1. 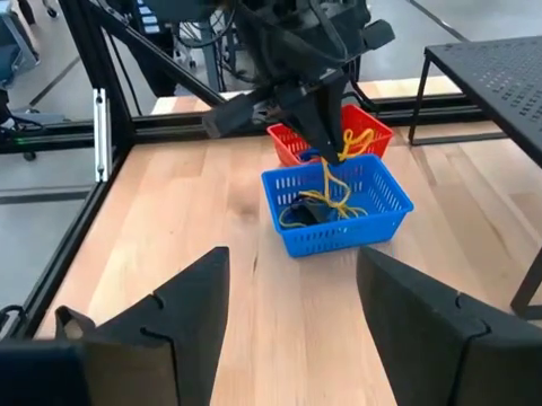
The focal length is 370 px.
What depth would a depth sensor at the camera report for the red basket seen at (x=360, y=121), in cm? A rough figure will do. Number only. 57
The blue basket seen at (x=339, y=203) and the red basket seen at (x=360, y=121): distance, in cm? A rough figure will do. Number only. 18
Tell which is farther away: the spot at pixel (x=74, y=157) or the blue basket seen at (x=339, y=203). spot at pixel (x=74, y=157)
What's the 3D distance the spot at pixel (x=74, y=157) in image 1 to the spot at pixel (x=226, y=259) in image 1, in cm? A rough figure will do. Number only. 241
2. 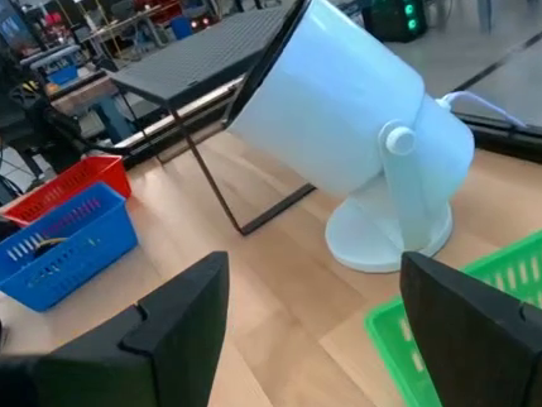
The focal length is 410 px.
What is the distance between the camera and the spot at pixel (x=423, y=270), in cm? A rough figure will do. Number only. 9
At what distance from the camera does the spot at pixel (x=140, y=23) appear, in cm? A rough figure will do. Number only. 401
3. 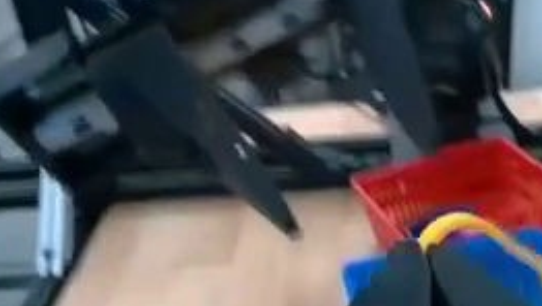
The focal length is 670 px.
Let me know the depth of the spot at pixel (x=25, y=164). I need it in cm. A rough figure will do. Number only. 76
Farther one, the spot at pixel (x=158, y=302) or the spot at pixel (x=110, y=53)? spot at pixel (x=158, y=302)
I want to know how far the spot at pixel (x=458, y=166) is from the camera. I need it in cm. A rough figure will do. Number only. 60
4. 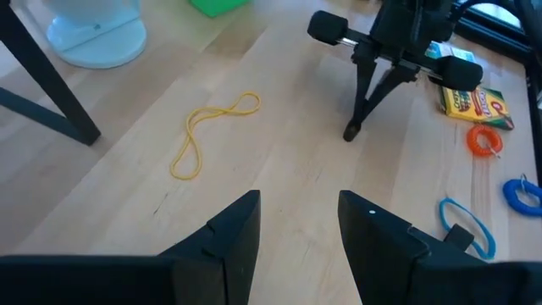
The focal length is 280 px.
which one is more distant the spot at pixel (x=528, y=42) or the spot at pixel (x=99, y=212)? spot at pixel (x=528, y=42)
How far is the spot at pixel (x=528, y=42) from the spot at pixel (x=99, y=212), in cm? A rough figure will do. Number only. 71
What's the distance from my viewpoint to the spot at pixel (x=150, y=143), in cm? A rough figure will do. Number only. 28
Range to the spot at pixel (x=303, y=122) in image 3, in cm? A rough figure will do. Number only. 79
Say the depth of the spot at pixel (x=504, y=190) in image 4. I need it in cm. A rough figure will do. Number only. 33
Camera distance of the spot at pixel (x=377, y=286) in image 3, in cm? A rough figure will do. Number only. 9
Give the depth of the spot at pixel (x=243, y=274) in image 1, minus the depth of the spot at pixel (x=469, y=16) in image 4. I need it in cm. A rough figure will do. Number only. -9
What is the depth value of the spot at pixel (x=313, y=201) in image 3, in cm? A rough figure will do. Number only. 66
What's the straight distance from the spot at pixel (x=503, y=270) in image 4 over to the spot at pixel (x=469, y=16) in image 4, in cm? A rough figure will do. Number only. 64
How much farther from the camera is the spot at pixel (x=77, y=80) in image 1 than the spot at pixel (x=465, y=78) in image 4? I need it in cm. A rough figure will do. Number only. 277
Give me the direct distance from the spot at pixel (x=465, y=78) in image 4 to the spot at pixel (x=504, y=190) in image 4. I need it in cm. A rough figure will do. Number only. 16
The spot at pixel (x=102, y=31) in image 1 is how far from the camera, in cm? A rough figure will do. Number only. 55
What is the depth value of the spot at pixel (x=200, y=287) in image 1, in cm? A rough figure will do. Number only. 8
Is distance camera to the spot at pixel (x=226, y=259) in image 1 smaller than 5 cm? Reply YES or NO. NO.
